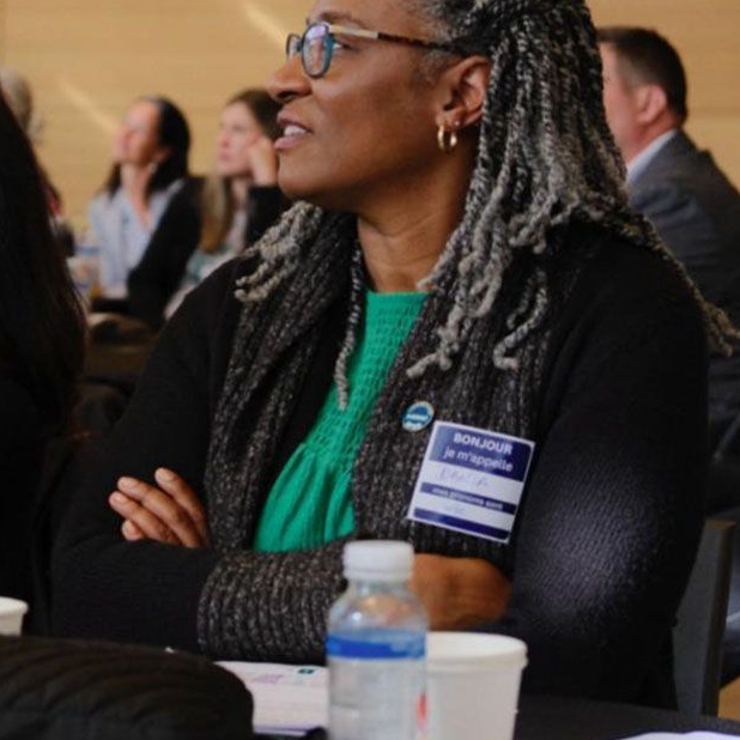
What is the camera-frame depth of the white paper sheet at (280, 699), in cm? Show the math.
Edge pixels: (221, 666), (327, 670)
Actual size across the line of sight ≈ 8.2 cm
Size in pixels = sqrt((327 - 221)^2 + (670 - 666)^2) = 106 px
Focal length ≈ 3740 px
Depth = focal length * actual size / size in pixels = 3740 * 8.2 / 106 = 289.3 cm
